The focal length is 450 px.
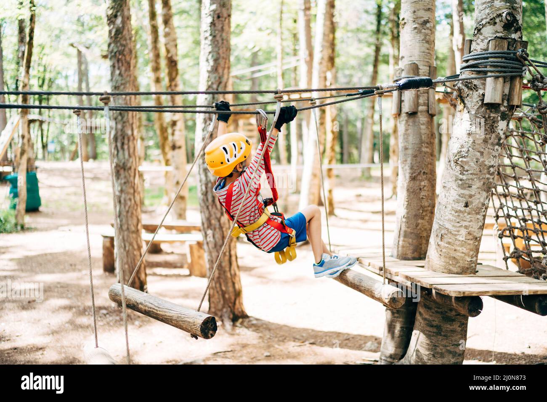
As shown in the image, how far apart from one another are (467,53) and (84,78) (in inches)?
900

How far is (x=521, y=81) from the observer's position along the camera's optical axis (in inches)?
111

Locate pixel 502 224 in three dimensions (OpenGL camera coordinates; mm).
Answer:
(3528, -366, -6980)

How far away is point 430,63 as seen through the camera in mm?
3637

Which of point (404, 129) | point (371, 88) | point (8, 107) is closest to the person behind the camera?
point (8, 107)

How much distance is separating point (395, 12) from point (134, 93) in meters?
12.6

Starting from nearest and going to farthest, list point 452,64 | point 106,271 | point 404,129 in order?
1. point 404,129
2. point 106,271
3. point 452,64

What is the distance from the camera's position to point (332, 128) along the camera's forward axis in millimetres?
10367

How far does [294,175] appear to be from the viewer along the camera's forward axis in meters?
12.5

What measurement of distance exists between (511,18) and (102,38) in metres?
9.55

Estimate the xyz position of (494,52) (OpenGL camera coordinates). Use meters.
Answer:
(1.35, 0.91, -2.77)

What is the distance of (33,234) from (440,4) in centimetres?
1161

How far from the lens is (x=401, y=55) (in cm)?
376

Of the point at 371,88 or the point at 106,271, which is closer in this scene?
the point at 371,88

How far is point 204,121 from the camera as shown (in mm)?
4840

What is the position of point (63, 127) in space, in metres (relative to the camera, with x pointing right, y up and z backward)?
(-12.79, 4.49, -27.58)

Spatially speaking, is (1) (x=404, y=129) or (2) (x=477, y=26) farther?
(1) (x=404, y=129)

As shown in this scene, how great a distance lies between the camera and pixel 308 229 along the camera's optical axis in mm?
3326

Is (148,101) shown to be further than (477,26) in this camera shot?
Yes

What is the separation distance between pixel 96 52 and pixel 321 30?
20.0 feet

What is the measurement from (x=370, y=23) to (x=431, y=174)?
43.6 feet

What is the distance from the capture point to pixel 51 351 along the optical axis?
13.5ft

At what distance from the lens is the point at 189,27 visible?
49.7 feet
